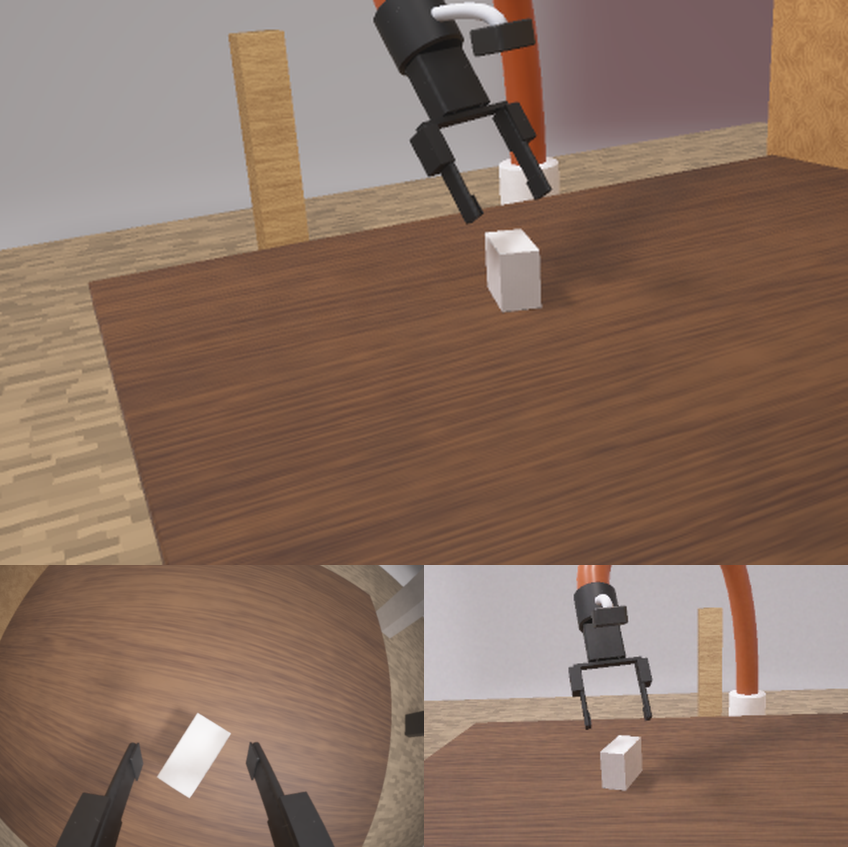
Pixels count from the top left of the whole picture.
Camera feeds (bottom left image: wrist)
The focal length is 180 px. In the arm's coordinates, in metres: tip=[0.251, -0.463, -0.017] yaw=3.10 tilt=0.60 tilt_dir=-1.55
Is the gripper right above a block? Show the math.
Block: at (193, 755)
Going straight down, the gripper lands at: (195, 752)
Offset right in the picture ≈ -0.003 m
Offset up in the picture ≈ -0.003 m
Picture right, in the arm's axes = (cos(yaw), sin(yaw)) = (cos(3.10), sin(3.10)) = (-0.999, 0.042)
Picture up, in the arm's axes = (-sin(yaw), cos(yaw)) = (-0.042, -0.999)
Move = offset right * picture right + offset up * picture up = -0.003 * (-0.999, 0.042) + (-0.003) * (-0.042, -0.999) = (0.003, 0.003) m
New position = tip + move = (0.251, -0.463) + (0.003, 0.003) = (0.254, -0.460) m
Length of the move = sqrt(0.003^2 + 0.003^2) = 0.004 m
Lined up (within 0.02 m)? 0.004 < 0.02, so yes
